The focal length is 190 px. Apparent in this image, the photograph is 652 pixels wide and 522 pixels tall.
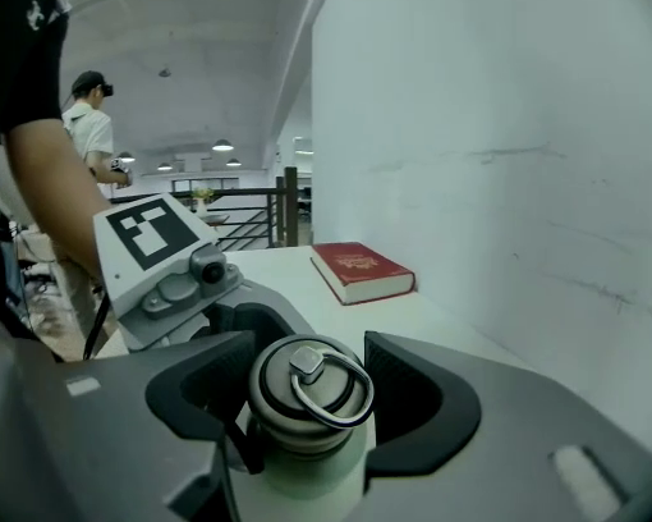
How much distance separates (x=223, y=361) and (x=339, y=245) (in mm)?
534

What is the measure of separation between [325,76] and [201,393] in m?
1.085

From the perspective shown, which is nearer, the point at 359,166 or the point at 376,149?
the point at 376,149

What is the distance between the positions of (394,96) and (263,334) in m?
0.537

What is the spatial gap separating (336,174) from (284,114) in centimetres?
224.5

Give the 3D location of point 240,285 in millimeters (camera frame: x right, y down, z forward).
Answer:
(-71, 22, 152)

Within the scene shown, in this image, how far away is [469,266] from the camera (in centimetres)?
28.7

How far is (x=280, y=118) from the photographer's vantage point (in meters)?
2.265

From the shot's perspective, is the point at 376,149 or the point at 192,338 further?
the point at 376,149

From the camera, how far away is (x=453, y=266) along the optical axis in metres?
0.318

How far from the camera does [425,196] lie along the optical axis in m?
0.352

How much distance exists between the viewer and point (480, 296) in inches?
10.81

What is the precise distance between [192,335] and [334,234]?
726mm

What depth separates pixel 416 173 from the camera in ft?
1.181

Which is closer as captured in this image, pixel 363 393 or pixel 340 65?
pixel 363 393

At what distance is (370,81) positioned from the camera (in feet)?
1.351

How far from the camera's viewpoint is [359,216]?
600mm

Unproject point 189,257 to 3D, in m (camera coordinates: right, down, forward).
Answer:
(-0.092, -0.001, 0.112)

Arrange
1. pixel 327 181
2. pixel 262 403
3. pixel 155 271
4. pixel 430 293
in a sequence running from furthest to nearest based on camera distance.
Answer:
pixel 327 181 → pixel 430 293 → pixel 155 271 → pixel 262 403

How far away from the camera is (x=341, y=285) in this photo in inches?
14.19

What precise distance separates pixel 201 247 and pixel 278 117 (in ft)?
9.711

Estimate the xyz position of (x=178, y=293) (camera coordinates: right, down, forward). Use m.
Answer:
(-0.094, 0.023, 0.104)

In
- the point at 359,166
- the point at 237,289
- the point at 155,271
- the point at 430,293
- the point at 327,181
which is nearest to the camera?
the point at 155,271
